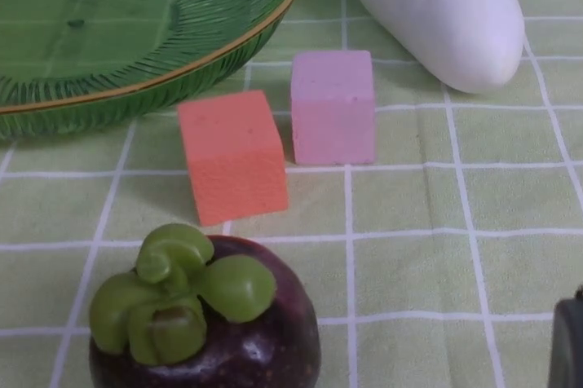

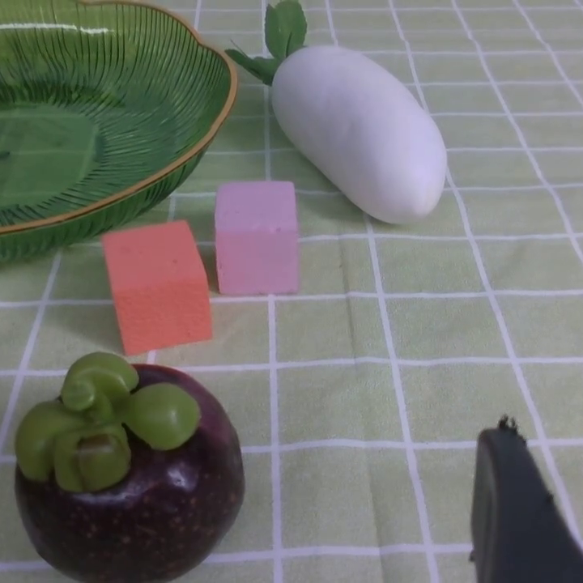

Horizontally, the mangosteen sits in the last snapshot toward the left.
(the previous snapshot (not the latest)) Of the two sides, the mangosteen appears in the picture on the left.
